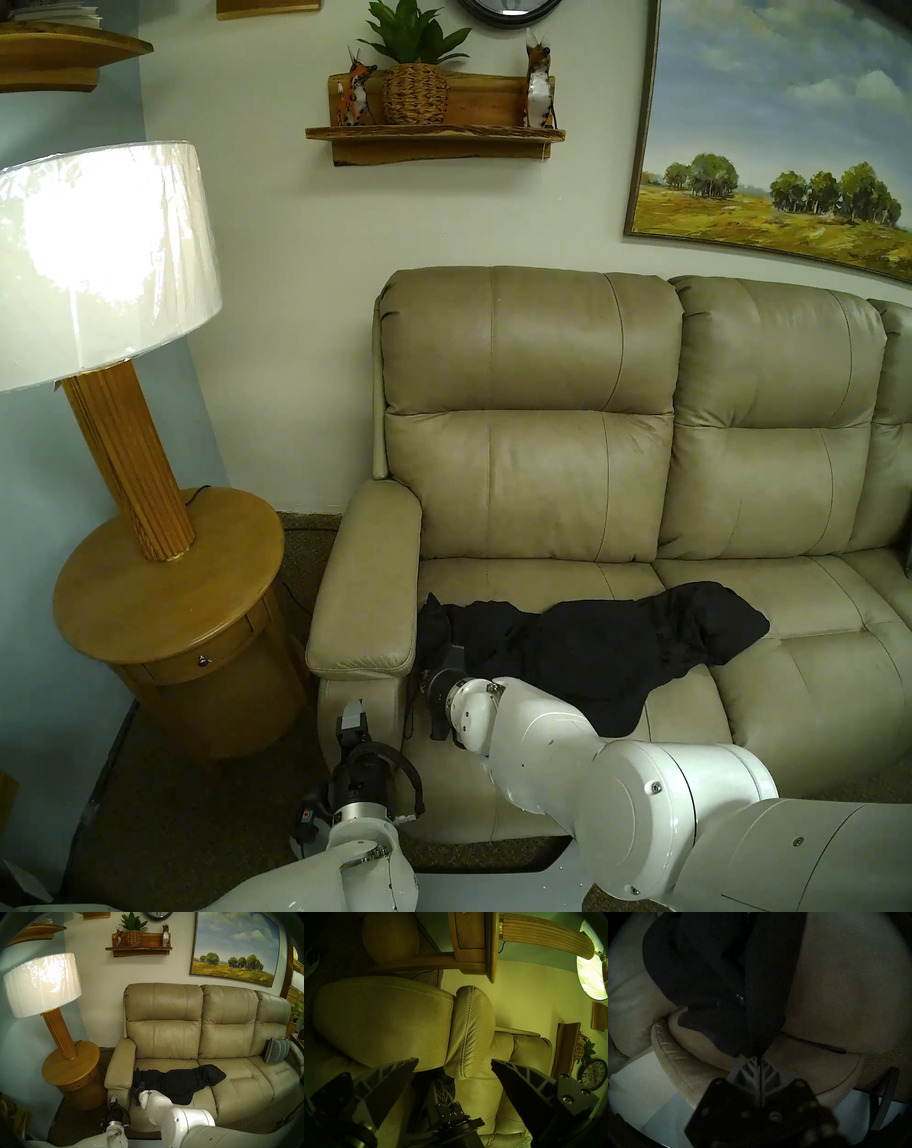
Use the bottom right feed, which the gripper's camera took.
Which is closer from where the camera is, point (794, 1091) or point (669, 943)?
point (794, 1091)

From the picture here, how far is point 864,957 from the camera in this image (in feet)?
0.21

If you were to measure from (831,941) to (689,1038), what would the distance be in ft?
0.92

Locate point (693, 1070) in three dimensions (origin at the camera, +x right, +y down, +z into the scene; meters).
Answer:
(-0.091, 0.060, 0.153)

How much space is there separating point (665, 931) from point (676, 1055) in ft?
0.61

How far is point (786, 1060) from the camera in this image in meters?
0.15

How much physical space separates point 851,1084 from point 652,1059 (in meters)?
1.23

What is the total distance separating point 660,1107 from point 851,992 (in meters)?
1.62

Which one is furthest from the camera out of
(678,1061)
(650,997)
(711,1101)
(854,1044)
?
(650,997)

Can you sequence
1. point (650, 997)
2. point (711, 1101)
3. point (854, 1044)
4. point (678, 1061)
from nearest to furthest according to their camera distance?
1. point (711, 1101)
2. point (854, 1044)
3. point (678, 1061)
4. point (650, 997)

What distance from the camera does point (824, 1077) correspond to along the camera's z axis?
124 mm

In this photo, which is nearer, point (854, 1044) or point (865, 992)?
point (865, 992)

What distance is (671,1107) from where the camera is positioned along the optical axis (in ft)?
3.03

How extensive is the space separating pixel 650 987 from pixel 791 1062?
40.8 centimetres

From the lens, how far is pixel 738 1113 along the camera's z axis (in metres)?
0.05

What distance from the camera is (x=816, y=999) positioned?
0.346 ft

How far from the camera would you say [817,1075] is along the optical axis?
12.7 centimetres

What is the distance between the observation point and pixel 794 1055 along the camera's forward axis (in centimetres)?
14.8

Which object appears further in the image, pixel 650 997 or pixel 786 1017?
pixel 650 997

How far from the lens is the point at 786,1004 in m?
0.13

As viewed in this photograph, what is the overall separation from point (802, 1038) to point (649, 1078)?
1.29 meters

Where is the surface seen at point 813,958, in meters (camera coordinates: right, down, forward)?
(0.044, -0.055, 0.084)

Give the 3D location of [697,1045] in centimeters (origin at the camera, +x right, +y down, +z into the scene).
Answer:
(-11.8, 3.4, 21.6)
